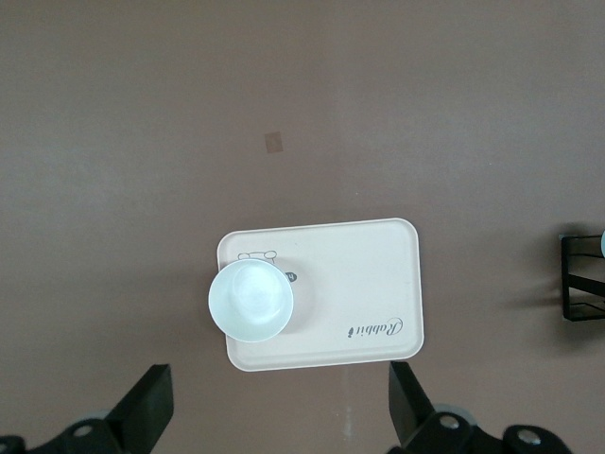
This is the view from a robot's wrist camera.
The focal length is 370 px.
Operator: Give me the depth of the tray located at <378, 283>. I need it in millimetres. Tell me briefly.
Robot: Close to 568 millimeters.
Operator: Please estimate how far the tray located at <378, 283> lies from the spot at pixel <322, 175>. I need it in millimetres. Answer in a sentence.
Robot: That's roughly 187 millimeters.
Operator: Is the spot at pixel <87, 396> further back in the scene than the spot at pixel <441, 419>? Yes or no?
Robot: Yes
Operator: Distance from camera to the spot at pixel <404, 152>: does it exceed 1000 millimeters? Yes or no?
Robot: No
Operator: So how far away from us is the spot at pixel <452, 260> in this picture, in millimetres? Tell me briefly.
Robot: Looks like 566 millimeters.
